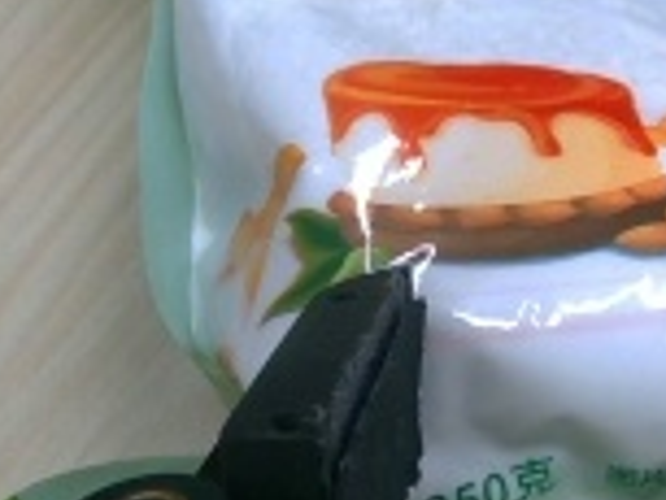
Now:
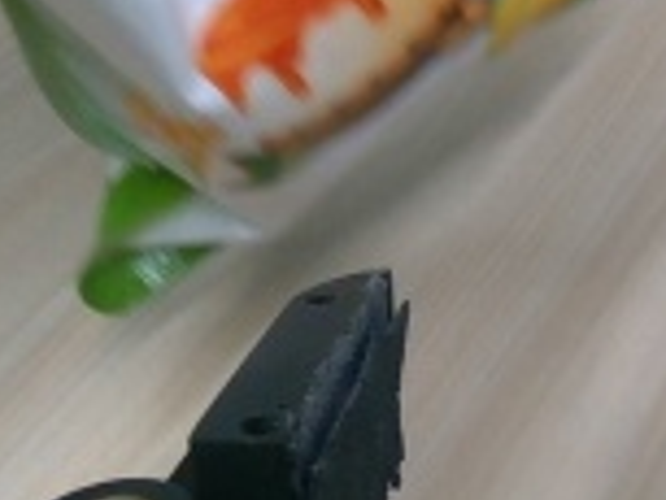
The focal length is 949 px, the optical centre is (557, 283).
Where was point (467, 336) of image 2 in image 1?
out of view
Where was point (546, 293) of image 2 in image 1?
out of view
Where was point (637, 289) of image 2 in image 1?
out of view
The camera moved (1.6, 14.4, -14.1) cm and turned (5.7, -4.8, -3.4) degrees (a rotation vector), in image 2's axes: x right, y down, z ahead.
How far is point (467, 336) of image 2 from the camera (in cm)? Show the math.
Match in image 1: out of view, so can't triangulate
Estimated depth: about 20.2 cm
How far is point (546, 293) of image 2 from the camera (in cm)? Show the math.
Match in image 1: out of view, so can't triangulate
Estimated depth: about 21.1 cm
